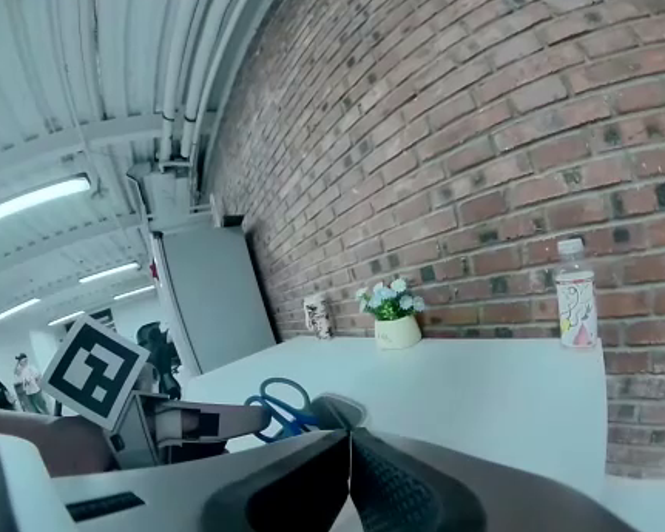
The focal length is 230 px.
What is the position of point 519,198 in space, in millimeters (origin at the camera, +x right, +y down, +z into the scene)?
(356, -148, 379)

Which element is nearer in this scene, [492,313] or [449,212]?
[492,313]

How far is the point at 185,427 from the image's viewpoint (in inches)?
5.70

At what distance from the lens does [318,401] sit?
0.227 meters

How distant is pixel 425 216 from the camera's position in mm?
558

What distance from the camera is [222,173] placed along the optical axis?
1863mm

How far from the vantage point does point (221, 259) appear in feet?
4.424

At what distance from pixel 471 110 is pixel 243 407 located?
0.642 metres

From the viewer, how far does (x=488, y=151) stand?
41.2 cm

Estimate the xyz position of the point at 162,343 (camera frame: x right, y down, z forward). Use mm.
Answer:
(-1409, 570, 1636)

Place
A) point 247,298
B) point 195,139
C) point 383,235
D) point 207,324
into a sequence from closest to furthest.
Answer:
point 383,235
point 207,324
point 247,298
point 195,139

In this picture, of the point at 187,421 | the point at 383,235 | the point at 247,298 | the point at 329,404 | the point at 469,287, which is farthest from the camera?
the point at 247,298

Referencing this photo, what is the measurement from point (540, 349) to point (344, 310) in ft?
2.179

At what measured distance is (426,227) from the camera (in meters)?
0.559

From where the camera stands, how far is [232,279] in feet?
4.450

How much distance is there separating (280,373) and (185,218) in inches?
71.62

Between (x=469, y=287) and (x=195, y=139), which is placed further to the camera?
(x=195, y=139)

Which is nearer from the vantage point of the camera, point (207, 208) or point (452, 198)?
point (452, 198)

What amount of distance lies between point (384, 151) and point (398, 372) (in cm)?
56.4

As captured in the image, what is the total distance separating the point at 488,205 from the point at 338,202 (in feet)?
1.598

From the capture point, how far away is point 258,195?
1.335m

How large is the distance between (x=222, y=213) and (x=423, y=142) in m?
1.928

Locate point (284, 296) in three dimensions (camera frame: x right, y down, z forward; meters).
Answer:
(-0.272, 0.170, 1.308)
